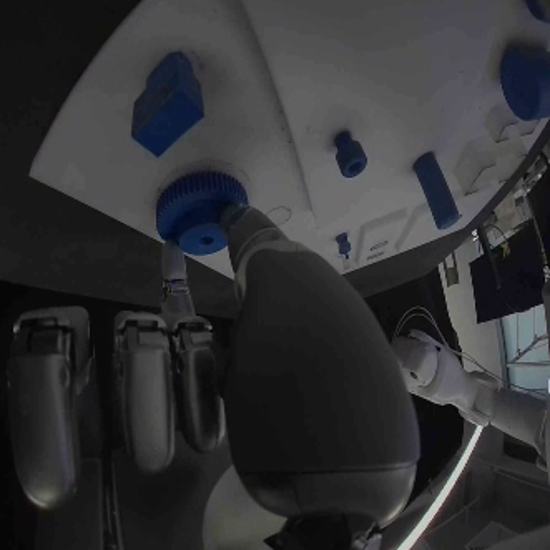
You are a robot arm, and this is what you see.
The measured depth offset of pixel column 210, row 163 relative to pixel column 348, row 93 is thirty-one millimetres.
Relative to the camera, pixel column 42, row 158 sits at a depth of fifty-eight millimetres.
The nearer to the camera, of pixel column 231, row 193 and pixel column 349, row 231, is pixel column 231, row 193.
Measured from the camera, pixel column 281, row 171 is one hundred thirty-one millimetres away.
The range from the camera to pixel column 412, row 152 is one hundred eighteen millimetres.
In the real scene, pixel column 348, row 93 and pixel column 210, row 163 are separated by seventy-one millimetres, point to point.
